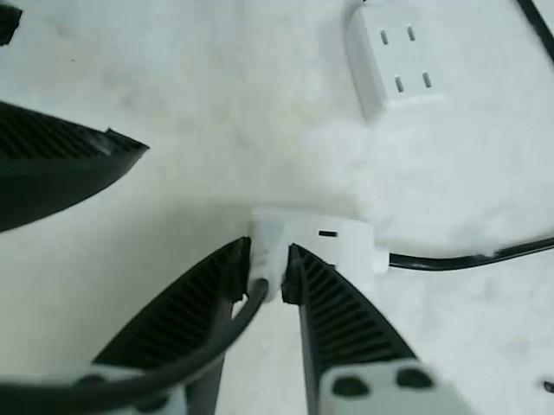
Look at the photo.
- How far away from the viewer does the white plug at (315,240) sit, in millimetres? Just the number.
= 138
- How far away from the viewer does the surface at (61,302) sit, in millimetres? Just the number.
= 129
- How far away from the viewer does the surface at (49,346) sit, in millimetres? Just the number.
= 128
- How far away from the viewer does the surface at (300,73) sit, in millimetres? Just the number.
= 146
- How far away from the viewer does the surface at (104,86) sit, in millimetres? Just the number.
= 138
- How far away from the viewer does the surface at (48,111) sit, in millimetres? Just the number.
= 135
